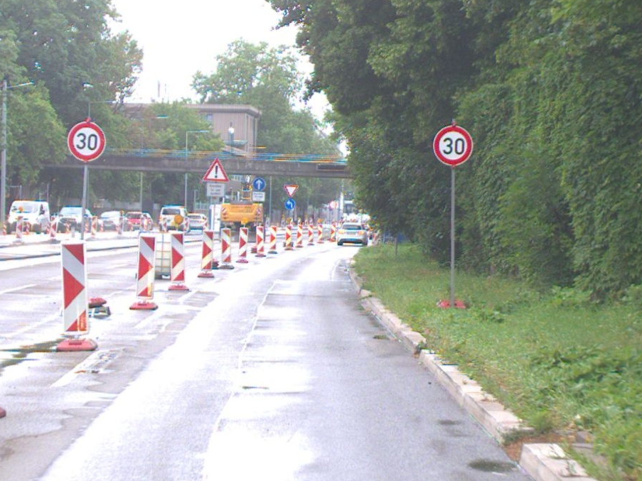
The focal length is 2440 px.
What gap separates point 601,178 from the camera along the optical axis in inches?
1488

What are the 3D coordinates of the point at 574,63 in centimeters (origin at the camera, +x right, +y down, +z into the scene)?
(444, -308, 4270)

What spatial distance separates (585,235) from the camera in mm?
40725

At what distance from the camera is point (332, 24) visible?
63956mm

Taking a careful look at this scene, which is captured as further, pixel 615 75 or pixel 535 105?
pixel 535 105

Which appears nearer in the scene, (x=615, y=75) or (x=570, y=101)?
(x=615, y=75)

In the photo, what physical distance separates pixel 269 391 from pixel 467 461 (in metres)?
5.79

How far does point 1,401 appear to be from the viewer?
18.0 meters

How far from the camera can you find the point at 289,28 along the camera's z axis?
62.9 meters

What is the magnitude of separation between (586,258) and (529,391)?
20672mm

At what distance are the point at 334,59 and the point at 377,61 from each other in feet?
4.65

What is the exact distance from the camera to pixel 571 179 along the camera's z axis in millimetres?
40955

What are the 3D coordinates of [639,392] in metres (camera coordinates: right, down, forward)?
(2.40, 1.14, 18.37)

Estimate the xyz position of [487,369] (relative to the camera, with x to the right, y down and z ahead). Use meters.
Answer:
(1.55, 1.19, 22.66)

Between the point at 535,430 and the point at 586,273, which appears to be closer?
the point at 535,430

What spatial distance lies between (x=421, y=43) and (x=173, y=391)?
3495 centimetres

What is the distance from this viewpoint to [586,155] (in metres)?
38.5

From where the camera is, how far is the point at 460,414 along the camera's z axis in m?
19.2

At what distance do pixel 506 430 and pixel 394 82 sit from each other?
145 ft

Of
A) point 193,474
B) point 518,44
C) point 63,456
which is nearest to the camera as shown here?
point 193,474

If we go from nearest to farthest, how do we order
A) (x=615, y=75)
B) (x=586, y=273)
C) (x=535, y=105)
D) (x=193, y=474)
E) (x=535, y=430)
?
1. (x=193, y=474)
2. (x=535, y=430)
3. (x=615, y=75)
4. (x=586, y=273)
5. (x=535, y=105)

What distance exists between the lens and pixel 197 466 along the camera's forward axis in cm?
1502

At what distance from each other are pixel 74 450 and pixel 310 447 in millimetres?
1581
